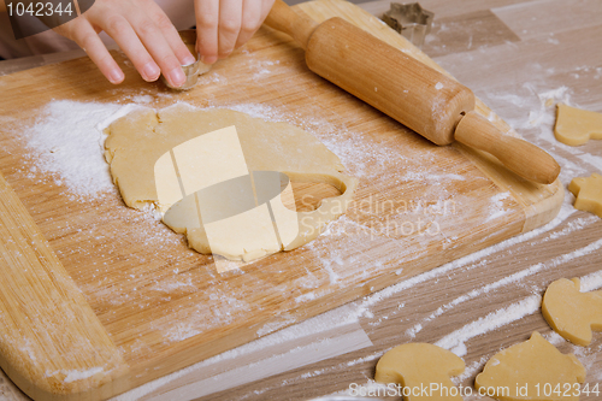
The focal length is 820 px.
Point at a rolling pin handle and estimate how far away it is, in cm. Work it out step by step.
Location: (507, 149)
Edge pixels: (459, 123), (556, 176)
Span in pixels = sqrt((556 - 459)**2 + (176 - 123)**2) = 111 px
Real span ~ 9.0 cm
Depth = focal length * real span / span in pixels = 820 * 9.0 / 111 = 66.5 cm
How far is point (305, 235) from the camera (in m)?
0.628
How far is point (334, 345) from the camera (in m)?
0.603
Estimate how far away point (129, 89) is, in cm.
74.6
